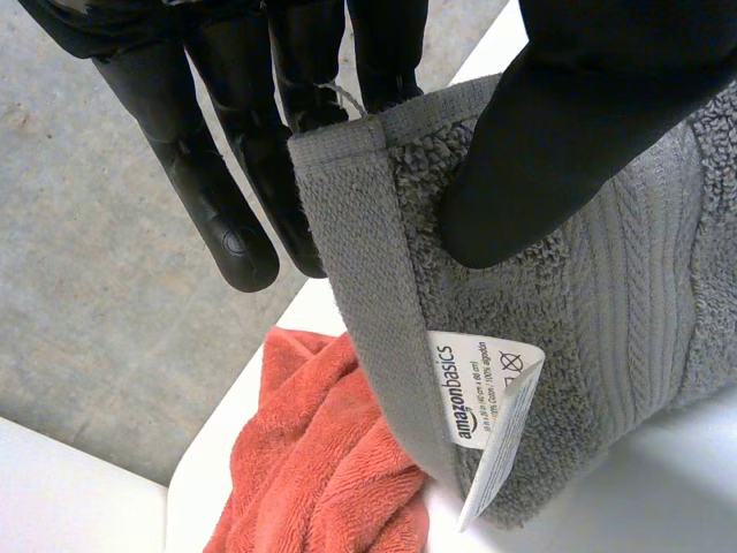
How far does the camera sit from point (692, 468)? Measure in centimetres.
Approximately 17.5 cm.
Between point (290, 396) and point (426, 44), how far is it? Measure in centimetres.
They're about 62.6 cm apart.
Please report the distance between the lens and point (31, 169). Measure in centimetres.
Roughly 54.9 cm from the viewpoint.
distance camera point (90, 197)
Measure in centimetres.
Approximately 57.7 cm.
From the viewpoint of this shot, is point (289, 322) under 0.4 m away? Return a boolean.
False
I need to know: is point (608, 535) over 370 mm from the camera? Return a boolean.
False
